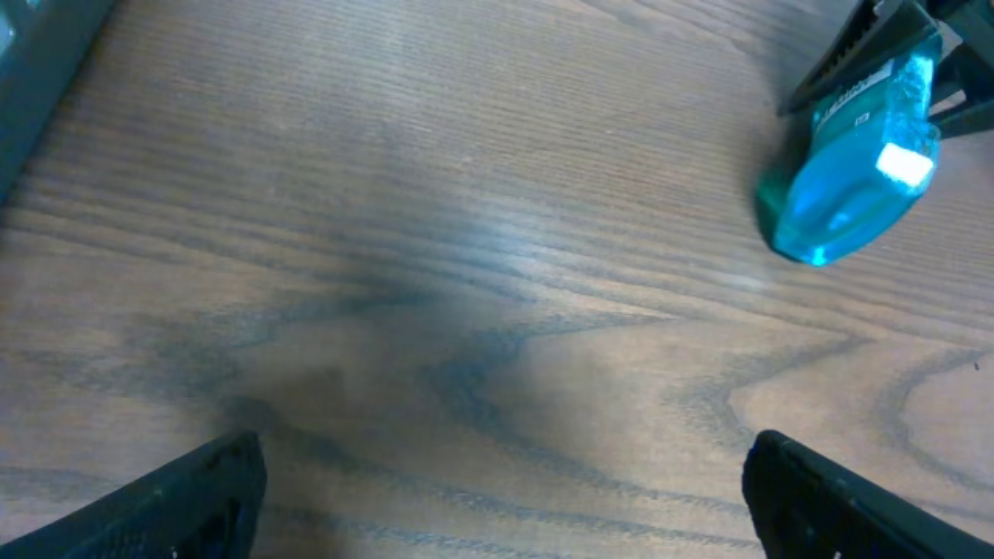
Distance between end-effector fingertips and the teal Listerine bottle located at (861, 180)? 20.8cm.
